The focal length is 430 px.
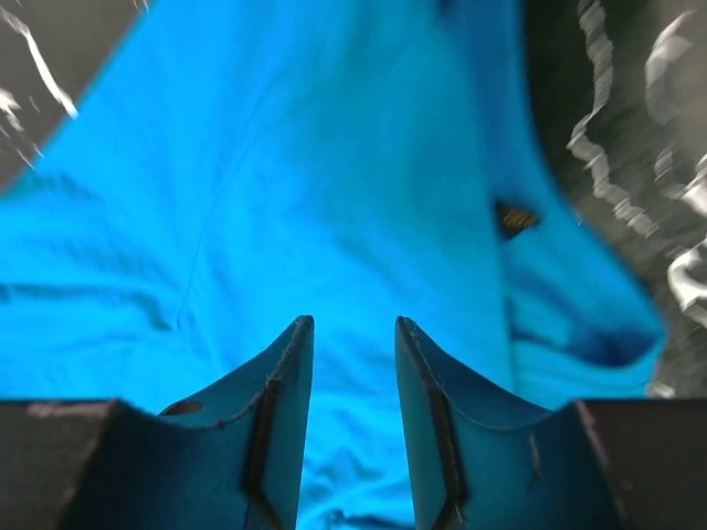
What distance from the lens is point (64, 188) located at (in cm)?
21.8

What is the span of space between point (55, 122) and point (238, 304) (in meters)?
0.125

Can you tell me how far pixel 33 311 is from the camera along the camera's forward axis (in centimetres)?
29.3

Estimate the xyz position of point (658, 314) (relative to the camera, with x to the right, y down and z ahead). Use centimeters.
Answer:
(11.7, 1.7, 16.6)

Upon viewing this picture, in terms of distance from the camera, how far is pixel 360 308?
0.205m

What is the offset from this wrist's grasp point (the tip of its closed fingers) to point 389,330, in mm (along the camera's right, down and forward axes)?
(17, 10, 58)

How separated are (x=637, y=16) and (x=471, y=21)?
47 millimetres

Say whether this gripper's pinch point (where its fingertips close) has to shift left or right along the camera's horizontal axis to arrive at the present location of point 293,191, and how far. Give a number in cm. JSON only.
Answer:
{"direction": "left", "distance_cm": 2.5}

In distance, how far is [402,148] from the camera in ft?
0.524

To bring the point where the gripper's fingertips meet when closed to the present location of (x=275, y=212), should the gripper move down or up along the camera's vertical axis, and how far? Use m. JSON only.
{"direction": "up", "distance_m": 0.044}

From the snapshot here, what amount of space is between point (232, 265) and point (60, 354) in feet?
0.661

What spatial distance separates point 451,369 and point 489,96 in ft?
0.313

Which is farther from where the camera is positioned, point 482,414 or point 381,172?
point 381,172

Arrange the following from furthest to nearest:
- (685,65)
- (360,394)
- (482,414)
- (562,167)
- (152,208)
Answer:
(360,394)
(152,208)
(562,167)
(685,65)
(482,414)

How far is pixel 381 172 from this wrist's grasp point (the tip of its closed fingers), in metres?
0.060

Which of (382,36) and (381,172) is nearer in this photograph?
(382,36)

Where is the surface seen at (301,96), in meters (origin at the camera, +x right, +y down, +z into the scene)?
(-0.021, -0.065, 0.161)

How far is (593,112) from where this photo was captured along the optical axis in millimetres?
139

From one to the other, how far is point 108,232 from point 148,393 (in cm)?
13.8

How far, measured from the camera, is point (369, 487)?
10.92 inches

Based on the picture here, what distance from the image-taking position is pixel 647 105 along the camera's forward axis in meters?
0.134

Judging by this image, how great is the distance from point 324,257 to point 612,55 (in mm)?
128

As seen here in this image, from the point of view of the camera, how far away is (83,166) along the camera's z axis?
0.208 m

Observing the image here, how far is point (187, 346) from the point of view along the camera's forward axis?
264 mm

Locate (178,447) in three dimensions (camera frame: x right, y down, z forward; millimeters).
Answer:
(-19, 19, 45)

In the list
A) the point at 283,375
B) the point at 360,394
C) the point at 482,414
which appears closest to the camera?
the point at 482,414

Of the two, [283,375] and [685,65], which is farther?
[685,65]
